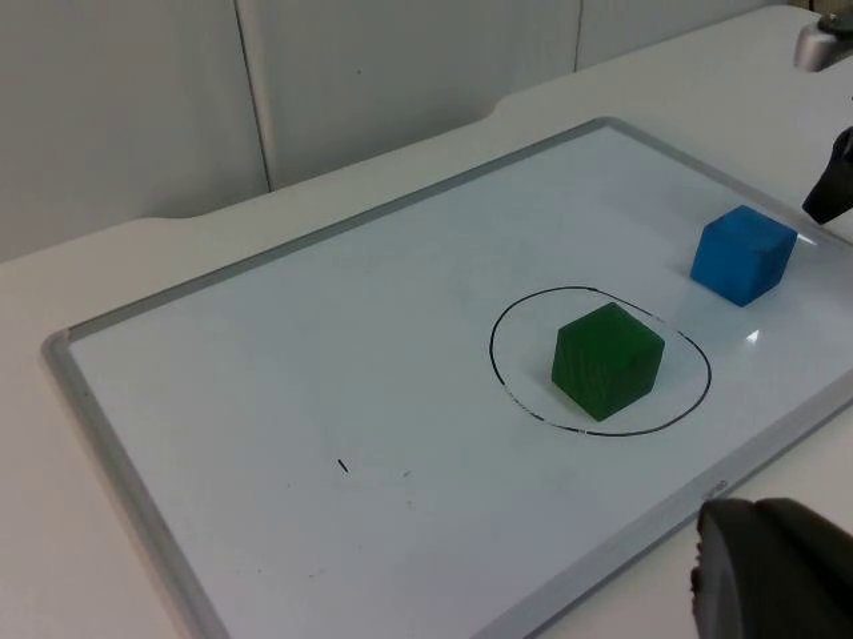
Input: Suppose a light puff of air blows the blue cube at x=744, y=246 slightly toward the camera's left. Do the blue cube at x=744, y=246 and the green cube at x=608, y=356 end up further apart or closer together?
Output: Closer together.
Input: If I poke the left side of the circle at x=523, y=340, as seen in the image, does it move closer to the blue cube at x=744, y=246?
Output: Yes.
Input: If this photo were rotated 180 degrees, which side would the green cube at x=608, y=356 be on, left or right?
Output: Left.
